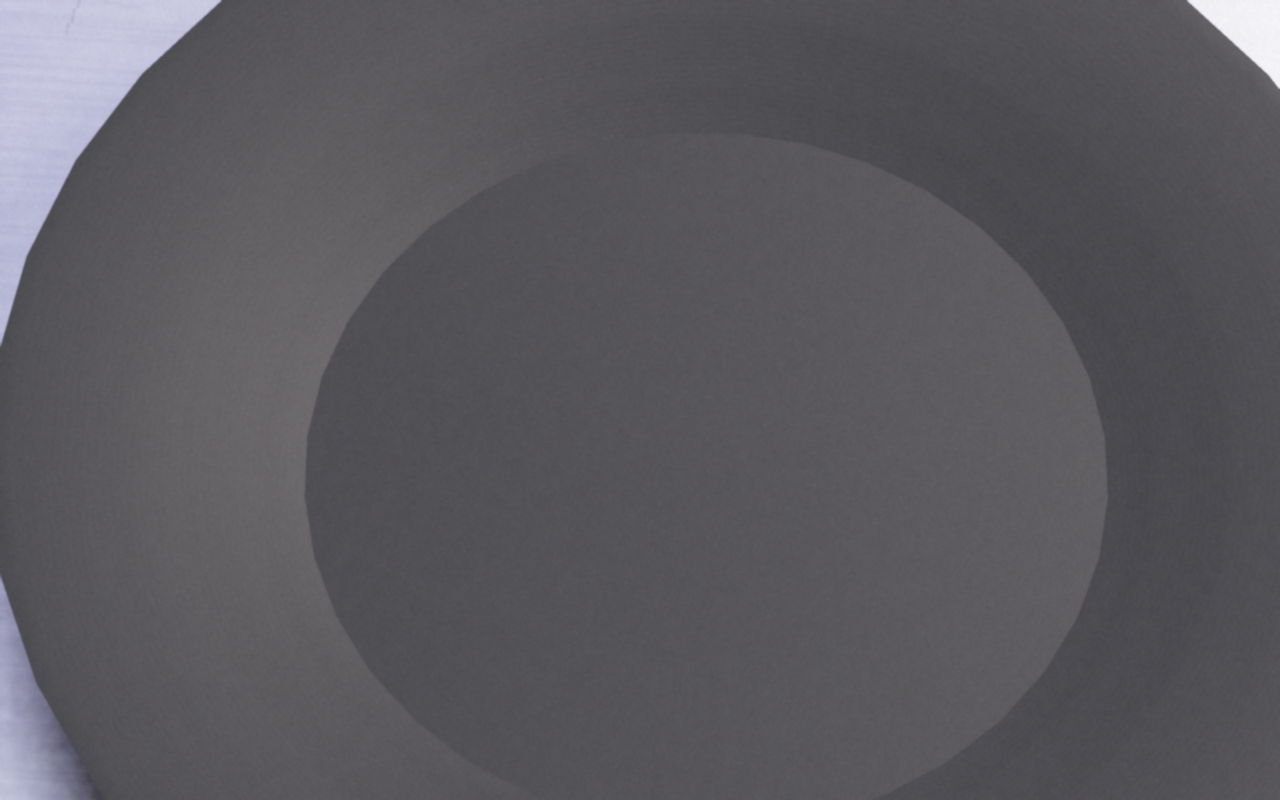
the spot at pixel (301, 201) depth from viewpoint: 69.6 cm.
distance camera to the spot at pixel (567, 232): 70.0 cm.
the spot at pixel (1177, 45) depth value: 70.1 cm.
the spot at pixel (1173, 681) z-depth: 65.5 cm.
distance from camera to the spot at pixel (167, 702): 64.9 cm.
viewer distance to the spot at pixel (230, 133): 69.7 cm.
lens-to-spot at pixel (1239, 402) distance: 67.7 cm.
